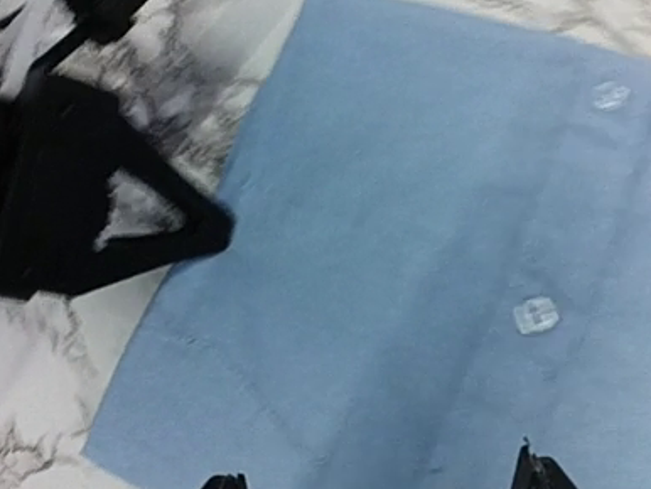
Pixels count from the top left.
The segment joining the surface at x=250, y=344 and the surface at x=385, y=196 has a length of 8.1cm.
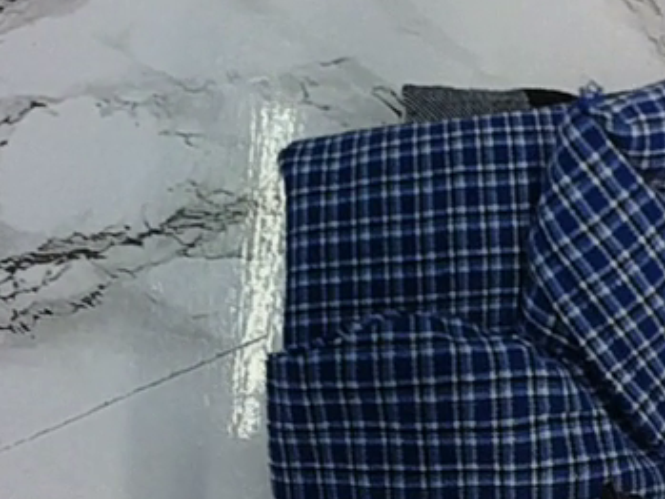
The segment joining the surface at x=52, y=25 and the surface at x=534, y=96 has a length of 15.3cm.
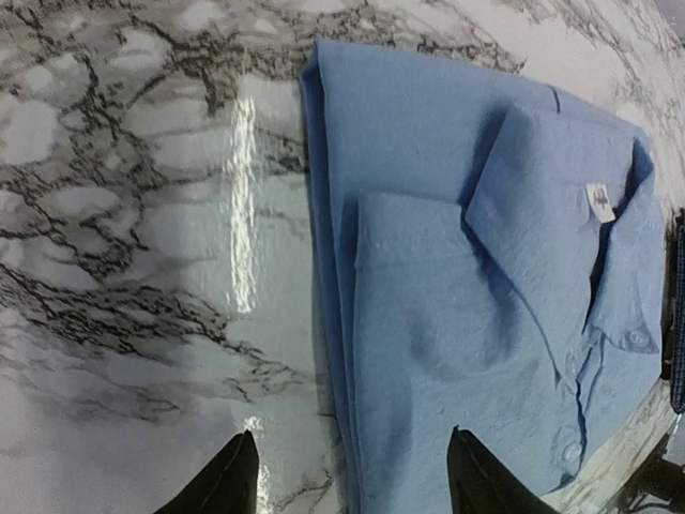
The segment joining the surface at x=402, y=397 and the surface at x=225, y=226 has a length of 7.7cm.
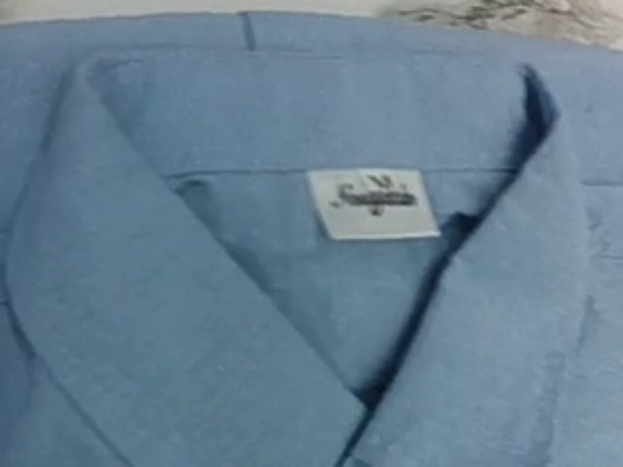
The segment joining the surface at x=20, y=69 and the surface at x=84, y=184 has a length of 4.3cm.
